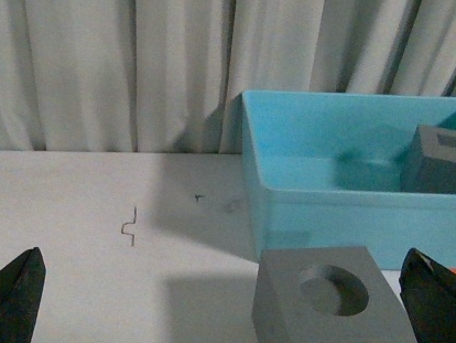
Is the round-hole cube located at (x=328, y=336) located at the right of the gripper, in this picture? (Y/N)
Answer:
Y
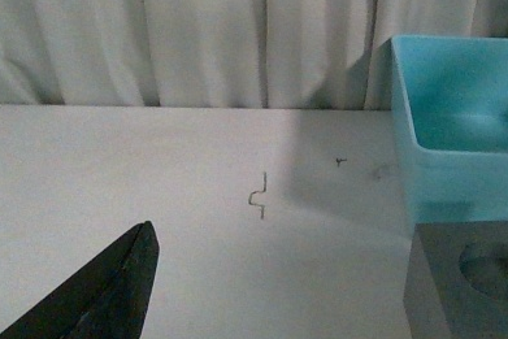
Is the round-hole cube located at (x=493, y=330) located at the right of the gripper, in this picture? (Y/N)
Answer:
Y
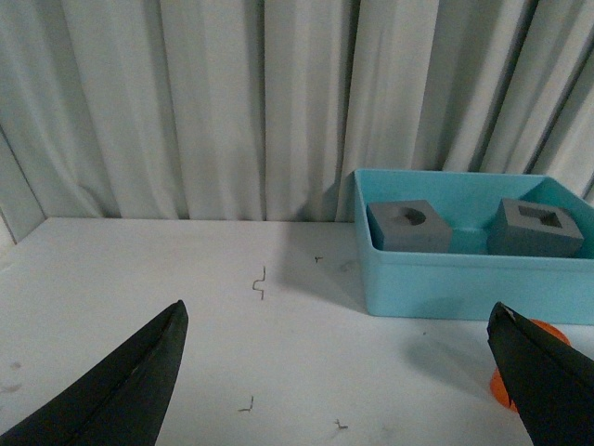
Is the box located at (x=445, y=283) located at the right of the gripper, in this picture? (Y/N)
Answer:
Y
